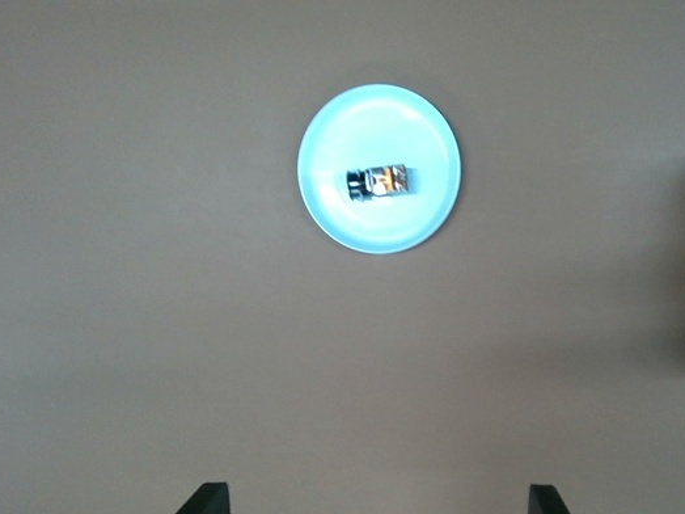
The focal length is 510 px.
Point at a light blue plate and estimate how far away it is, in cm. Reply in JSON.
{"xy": [414, 217], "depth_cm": 59.2}
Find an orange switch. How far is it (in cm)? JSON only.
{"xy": [381, 181], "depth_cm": 56.6}
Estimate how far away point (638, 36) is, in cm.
54.5
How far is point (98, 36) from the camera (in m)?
0.589
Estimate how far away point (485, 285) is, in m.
0.606
